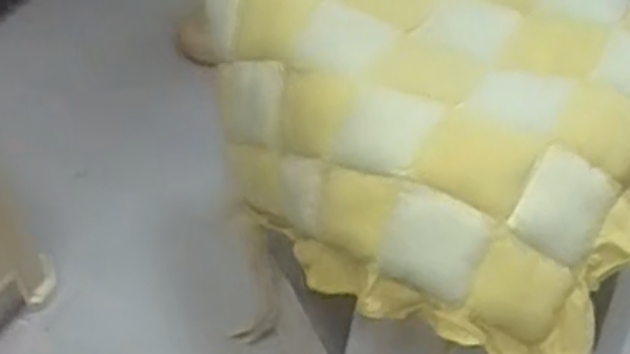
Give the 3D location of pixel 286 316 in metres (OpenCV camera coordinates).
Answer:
(-0.027, 0.136, 0.915)

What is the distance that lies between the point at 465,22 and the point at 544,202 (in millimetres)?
182

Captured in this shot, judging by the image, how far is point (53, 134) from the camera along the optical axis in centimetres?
128.3

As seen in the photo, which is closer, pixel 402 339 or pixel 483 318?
pixel 483 318

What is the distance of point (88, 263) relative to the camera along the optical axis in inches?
40.98

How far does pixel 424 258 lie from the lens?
61.6 cm

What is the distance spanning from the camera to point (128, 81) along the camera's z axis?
117.5 centimetres

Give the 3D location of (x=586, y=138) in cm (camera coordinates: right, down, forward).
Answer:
(18.8, -2.7, 65.9)

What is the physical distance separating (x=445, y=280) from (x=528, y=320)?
0.068m

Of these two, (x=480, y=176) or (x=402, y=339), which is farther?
(x=402, y=339)

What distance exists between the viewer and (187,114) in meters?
1.188

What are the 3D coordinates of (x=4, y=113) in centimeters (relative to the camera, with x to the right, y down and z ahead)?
(-42.5, -8.7, 128.8)

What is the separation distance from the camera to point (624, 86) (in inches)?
26.89

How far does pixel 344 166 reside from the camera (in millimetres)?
667

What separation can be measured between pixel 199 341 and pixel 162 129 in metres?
0.360

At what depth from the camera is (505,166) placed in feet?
2.088

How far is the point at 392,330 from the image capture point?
72.8 cm

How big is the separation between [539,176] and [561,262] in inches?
2.36

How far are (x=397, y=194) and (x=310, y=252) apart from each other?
10.8cm
